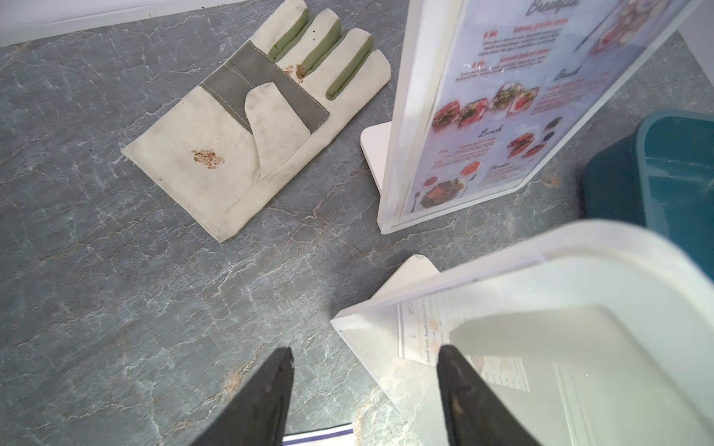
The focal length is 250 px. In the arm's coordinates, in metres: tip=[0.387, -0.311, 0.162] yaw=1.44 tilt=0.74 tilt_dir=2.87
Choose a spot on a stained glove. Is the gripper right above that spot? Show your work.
Stained glove: pixel (227, 147)
Spot straight below the gripper: (340, 321)
Offset right in the picture ≈ -0.116 m
Offset up in the picture ≈ 0.155 m
Picture right, in the arm's axes = (cos(yaw), sin(yaw)) = (cos(1.44), sin(1.44)) = (0.130, 0.991)
Picture up, in the arm's axes = (-sin(yaw), cos(yaw)) = (-0.991, 0.130)
Move = offset right × picture right + offset up × picture up = -0.116 × (0.130, 0.991) + 0.155 × (-0.991, 0.130) = (-0.169, -0.095) m
Goal = tip + move = (0.387, -0.311) + (-0.169, -0.095) = (0.218, -0.406) m
Length of the move = √((-0.169)² + (-0.095)²) = 0.194 m
Lined up (within 0.02 m)? 0.194 ≥ 0.02, so no
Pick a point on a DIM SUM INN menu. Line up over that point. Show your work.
DIM SUM INN menu: pixel (539, 56)
Spot straight below the gripper: (340, 321)
Offset right in the picture ≈ 0.091 m
Offset up in the picture ≈ 0.133 m
Picture right, in the arm's axes = (cos(yaw), sin(yaw)) = (cos(1.44), sin(1.44)) = (0.130, 0.991)
Picture up, in the arm's axes = (-sin(yaw), cos(yaw)) = (-0.991, 0.130)
Move = offset right × picture right + offset up × picture up = 0.091 × (0.130, 0.991) + 0.133 × (-0.991, 0.130) = (-0.120, 0.107) m
Goal = tip + move = (0.387, -0.311) + (-0.120, 0.107) = (0.267, -0.204) m
Length of the move = √((-0.120)² + 0.107²) = 0.161 m
Lined up before the move (within 0.02 m)? 0.161 ≥ 0.02, so no
